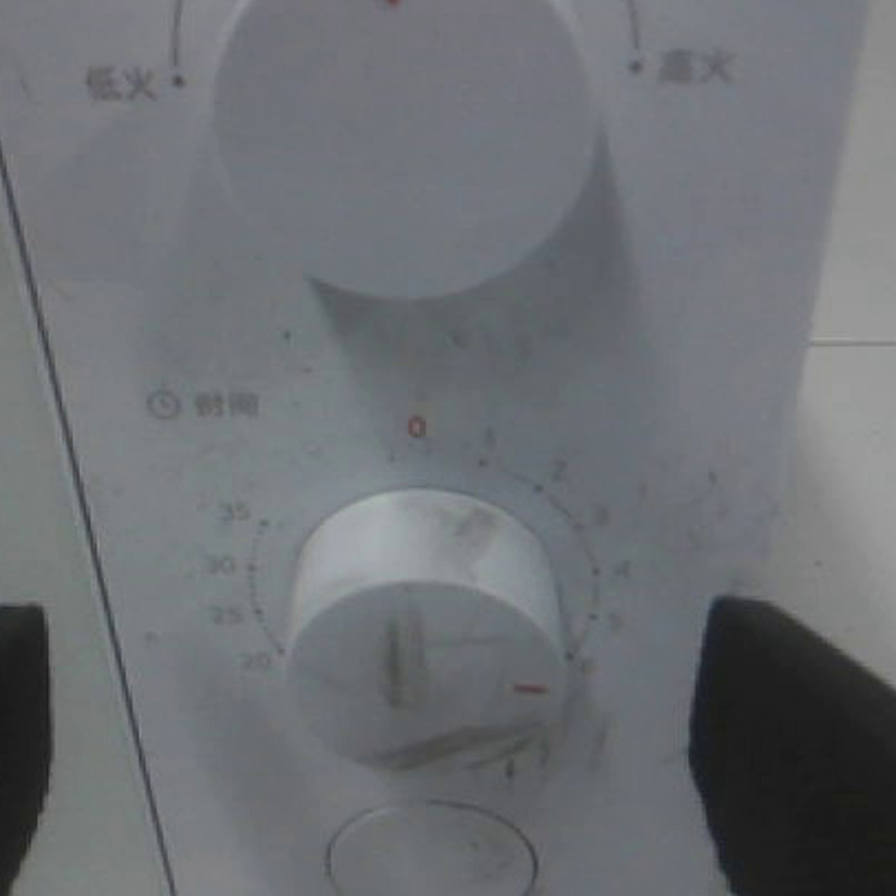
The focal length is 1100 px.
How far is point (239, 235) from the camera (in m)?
0.130
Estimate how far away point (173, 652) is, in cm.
16.7
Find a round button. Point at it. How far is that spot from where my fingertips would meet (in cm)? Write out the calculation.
Where the fingertips would meet: at (374, 679), depth ≈ 12.0 cm
Round button: at (433, 868), depth ≈ 19.0 cm
Ahead = object depth − fingertip depth = 19.0 − 12.0 = 7.0 cm
Right of the fingertips ≈ 1.0 cm
Down from the fingertips ≈ 5.0 cm
Total distance = √(ahead² + right² + down²) = √(7.0² + 1.0² + 5.0²) = 8.7 cm
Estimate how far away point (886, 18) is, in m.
0.791
